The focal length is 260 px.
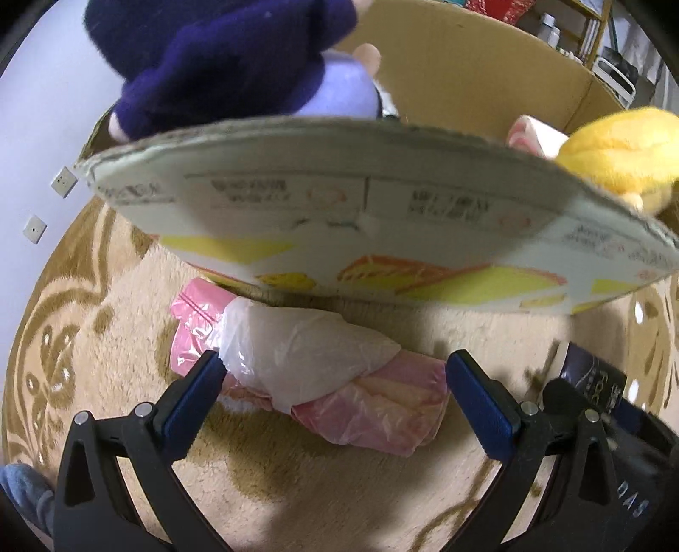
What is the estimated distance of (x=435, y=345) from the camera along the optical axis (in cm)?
12.3

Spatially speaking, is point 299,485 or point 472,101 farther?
point 472,101

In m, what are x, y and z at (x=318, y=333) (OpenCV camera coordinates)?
(-0.007, 0.023, 0.108)

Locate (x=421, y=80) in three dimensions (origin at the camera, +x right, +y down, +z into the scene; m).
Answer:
(0.052, -0.120, 0.120)

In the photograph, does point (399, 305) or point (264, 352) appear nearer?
point (264, 352)

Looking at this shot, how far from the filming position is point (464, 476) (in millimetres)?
96

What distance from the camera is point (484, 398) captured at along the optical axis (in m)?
0.07

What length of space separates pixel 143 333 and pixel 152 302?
0.070 ft

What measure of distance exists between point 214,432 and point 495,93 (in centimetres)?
25.7

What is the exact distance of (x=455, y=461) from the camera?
0.10m

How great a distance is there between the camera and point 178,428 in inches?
2.42

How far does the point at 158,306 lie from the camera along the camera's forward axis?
0.14 m

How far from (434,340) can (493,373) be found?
0.133ft

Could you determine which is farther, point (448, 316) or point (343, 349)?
point (448, 316)

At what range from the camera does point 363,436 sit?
0.328ft

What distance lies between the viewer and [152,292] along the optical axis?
5.47 inches

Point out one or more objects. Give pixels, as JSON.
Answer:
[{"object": "cardboard box", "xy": [382, 221]}, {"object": "yellow plush toy", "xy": [619, 148]}, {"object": "purple plush doll", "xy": [221, 63]}]

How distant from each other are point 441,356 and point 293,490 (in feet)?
0.34
